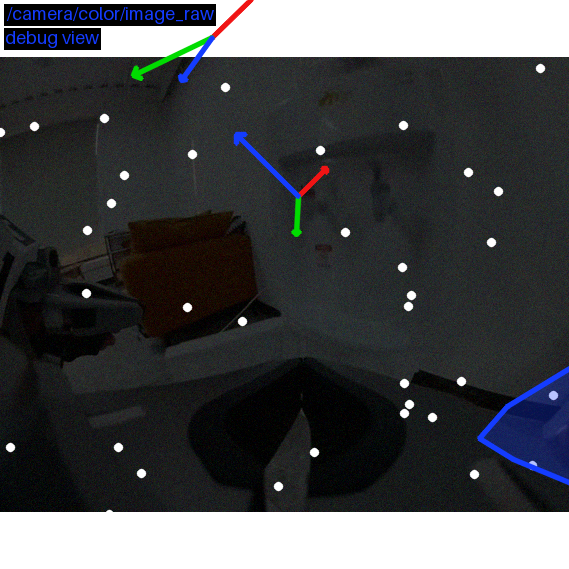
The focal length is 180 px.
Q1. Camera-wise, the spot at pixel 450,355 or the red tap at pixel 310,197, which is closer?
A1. the red tap at pixel 310,197

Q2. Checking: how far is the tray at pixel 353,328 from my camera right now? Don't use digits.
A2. thirty-one centimetres

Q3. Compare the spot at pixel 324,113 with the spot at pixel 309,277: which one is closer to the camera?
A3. the spot at pixel 324,113

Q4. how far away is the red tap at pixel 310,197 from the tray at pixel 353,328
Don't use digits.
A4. twenty-six centimetres

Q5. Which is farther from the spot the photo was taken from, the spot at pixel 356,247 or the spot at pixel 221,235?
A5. the spot at pixel 221,235

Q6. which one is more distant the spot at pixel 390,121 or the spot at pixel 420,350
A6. the spot at pixel 420,350

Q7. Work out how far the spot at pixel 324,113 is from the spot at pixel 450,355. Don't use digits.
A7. seventy-six centimetres

